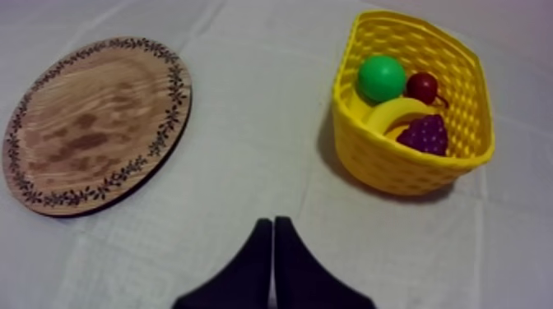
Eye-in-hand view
Question: whats closer to the camera the yellow basket at 387,168 or the wooden board at 90,123
Answer: yellow basket

Question: the depth at the spot at 374,108 in m?
Answer: 0.379

Question: From where this photo was taken, how far away is the spot at 166,274 in m?
Answer: 0.283

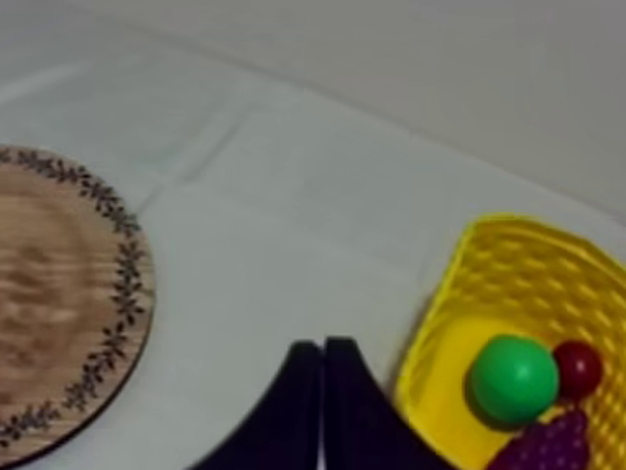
Question: whats closer to the camera the round green fruit at 513,382 or the plain pale wall at 436,4
Answer: round green fruit

Question: the depth at the spot at 567,101 in m?
Answer: 0.587

Question: From where this photo was taken, how far away is the small red fruit at 580,367 in m?
Answer: 0.438

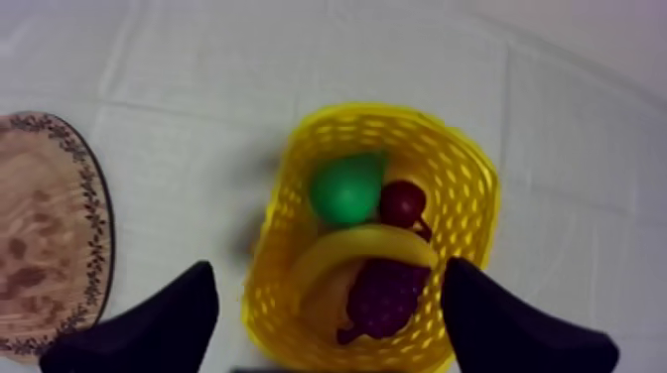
Question: the depth at the spot at 496,273 in m?
Answer: 0.393

Question: From where this photo was taken, how far away is the small red fruit at 402,201 in m?
Answer: 0.340

